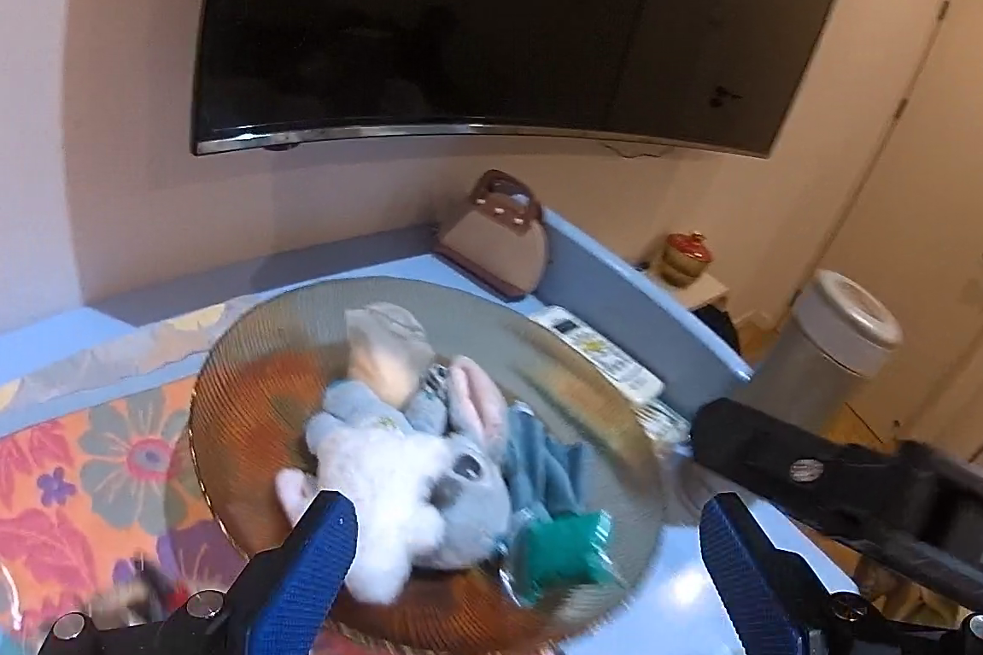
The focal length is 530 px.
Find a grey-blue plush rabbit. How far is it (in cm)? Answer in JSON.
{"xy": [466, 463], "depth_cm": 28.1}
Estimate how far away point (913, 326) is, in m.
1.843
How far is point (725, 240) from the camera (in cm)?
132.2
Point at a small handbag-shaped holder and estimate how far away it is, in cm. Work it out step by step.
Location: (500, 236)
Endpoints: (474, 276), (530, 191)
Size in pixels = sqrt((530 - 474)^2 + (276 - 191)^2) = 102 px
True size ≈ 10.3 cm
Distance = focal length * true size / size in pixels = 530 * 10.3 / 102 = 53.5 cm
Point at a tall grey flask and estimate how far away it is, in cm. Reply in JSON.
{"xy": [829, 343], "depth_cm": 27.5}
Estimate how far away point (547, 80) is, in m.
0.417
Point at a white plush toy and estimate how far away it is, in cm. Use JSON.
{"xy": [394, 497], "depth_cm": 23.0}
